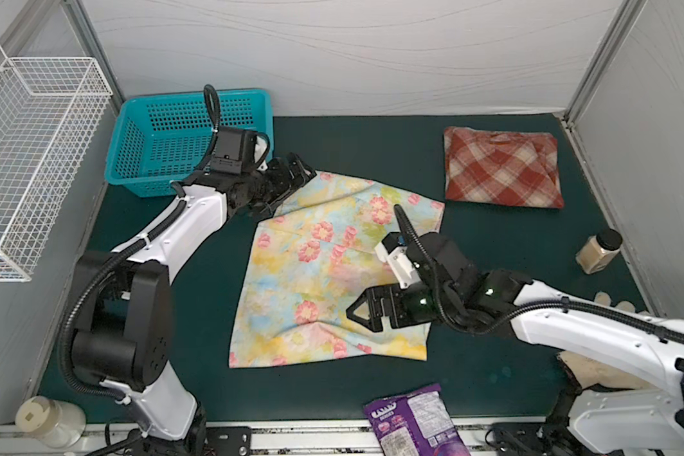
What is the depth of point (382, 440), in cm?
74.9
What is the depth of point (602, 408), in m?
0.608
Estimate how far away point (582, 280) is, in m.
0.971
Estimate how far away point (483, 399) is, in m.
0.808
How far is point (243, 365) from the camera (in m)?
0.825
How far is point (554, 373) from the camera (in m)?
0.835
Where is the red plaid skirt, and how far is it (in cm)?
(504, 166), 110.7 cm
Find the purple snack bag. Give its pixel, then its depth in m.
(427, 455), 0.725 m
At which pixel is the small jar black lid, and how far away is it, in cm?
(601, 249), 90.1 cm
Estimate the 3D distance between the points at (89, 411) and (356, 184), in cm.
65.3
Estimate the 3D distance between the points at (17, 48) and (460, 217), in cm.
91.4
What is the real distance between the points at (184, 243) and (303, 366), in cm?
41.2
